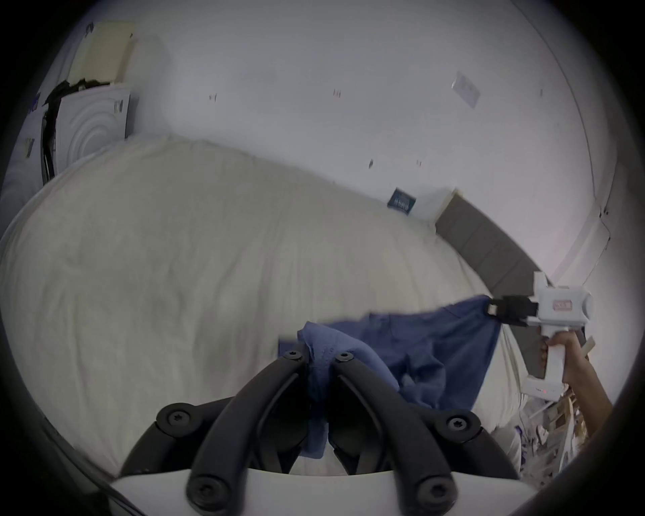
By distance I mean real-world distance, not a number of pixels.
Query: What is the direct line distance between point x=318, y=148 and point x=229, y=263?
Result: approx. 88.2 cm
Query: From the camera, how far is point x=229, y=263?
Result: approx. 31.2 cm
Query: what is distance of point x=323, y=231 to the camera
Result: approx. 51.9 cm
